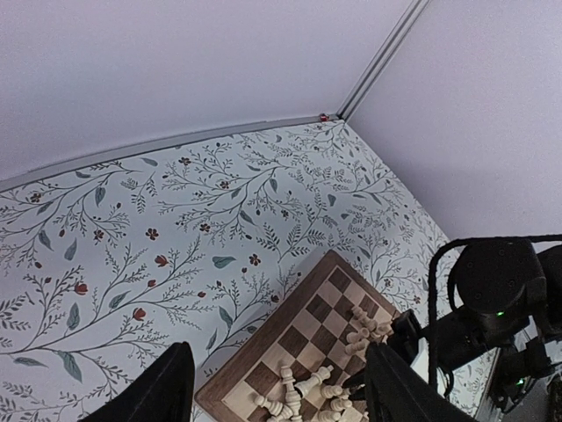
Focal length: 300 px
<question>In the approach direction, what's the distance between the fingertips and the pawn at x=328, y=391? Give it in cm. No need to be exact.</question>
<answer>11 cm.</answer>
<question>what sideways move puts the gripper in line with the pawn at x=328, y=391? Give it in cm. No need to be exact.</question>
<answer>Right by 6 cm.</answer>
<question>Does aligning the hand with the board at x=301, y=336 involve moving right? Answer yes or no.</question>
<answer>Yes.</answer>
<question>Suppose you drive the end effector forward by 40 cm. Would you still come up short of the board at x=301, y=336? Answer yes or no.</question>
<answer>No.</answer>
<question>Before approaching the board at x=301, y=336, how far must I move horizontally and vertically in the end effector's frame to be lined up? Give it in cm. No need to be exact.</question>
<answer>Right by 3 cm / down by 20 cm.</answer>
